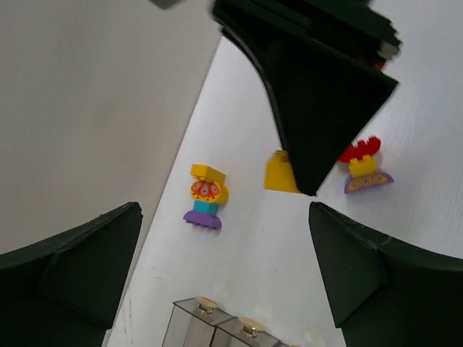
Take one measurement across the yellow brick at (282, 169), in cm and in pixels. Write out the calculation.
Physical span ≈ 2.8 cm
Edge pixels: (282, 150), (282, 191)
Span in pixels = 191 - 150 = 41 px
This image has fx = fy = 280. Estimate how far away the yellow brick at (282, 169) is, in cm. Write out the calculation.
Distance = focal length · physical span / span in pixels = 280 · 2.8 / 41 = 19.1 cm
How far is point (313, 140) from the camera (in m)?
0.165
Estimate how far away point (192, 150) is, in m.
0.571
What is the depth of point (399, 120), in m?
0.407
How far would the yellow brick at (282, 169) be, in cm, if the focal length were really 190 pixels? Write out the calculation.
Distance = focal length · physical span / span in pixels = 190 · 2.8 / 41 = 13.0 cm
